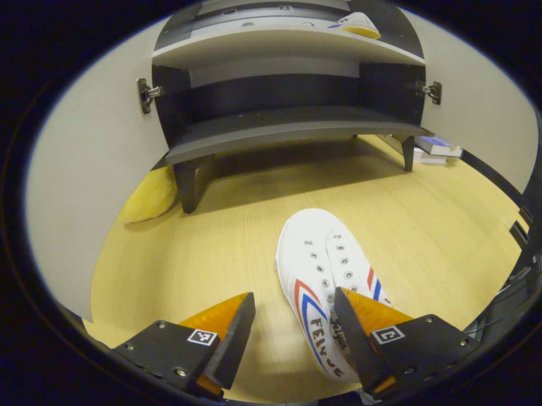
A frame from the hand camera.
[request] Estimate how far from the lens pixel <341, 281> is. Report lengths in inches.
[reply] 5.5 inches or so.
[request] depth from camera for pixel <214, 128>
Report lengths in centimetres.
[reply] I'd estimate 28.2 centimetres.
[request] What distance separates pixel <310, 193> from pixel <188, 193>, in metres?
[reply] It comes to 0.202 metres.
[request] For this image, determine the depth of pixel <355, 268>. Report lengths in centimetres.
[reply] It's roughly 14.5 centimetres from the lens.
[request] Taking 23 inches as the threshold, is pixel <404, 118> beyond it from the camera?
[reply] no
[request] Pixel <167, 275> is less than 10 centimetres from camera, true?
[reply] no
